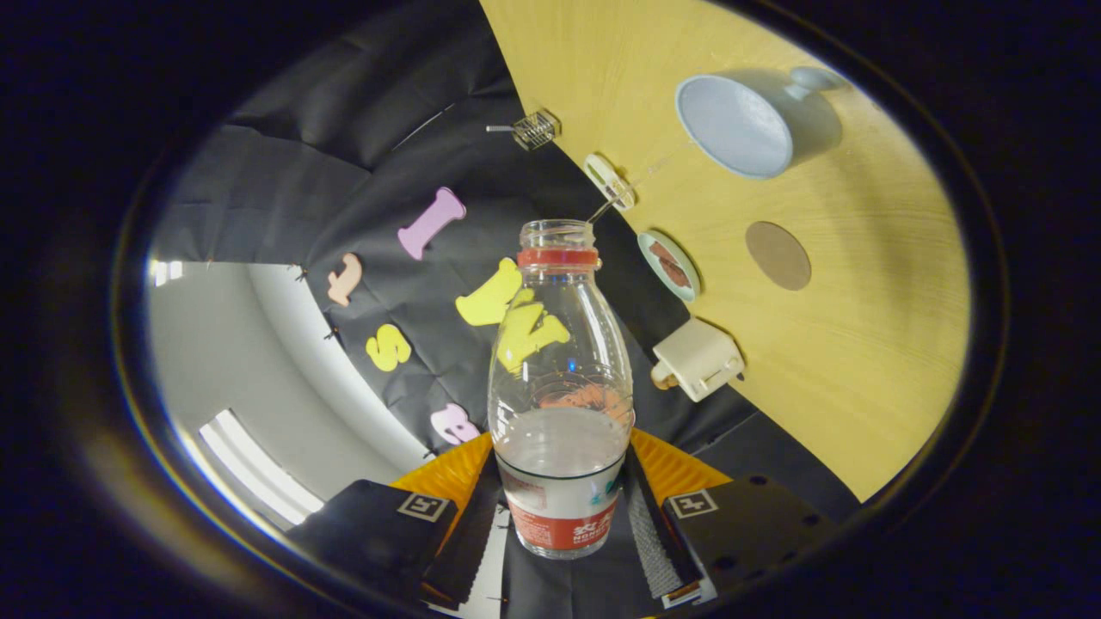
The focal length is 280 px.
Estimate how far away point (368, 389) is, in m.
1.243
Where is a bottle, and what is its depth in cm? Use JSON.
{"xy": [560, 366], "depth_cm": 9.5}
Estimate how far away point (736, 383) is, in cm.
66.2
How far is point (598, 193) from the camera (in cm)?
74.7
